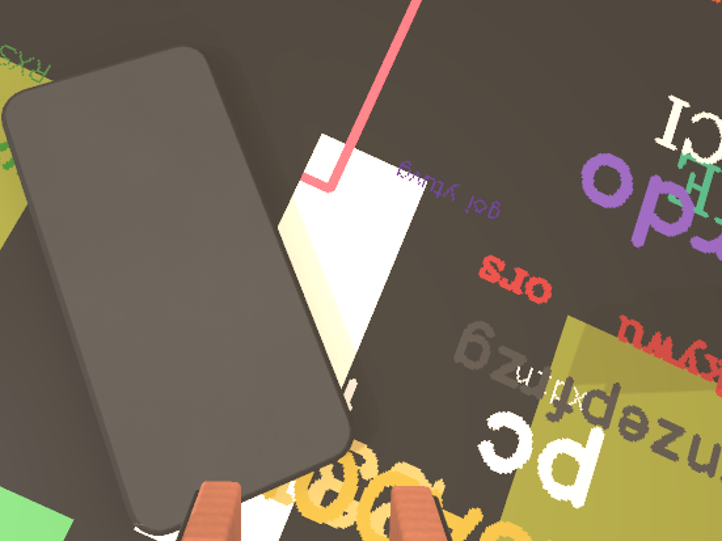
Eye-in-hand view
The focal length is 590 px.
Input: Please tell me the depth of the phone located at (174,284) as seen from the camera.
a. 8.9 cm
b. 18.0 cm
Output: b. 18.0 cm
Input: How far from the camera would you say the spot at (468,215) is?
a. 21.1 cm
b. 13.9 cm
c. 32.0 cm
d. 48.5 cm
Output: a. 21.1 cm
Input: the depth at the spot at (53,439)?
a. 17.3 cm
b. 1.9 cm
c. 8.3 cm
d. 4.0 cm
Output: a. 17.3 cm
